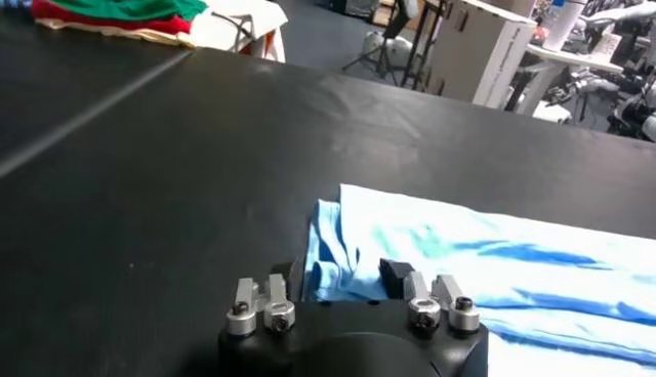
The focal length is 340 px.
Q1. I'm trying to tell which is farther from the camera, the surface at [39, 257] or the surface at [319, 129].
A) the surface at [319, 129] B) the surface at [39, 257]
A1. A)

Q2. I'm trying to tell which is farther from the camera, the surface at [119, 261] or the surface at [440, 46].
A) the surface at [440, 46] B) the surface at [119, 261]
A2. A)

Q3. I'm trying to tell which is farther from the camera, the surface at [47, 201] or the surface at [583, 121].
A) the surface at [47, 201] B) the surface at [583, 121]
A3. B)

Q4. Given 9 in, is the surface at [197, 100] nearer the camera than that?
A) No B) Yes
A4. A)

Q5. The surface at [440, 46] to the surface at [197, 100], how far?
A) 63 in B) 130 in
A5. A)

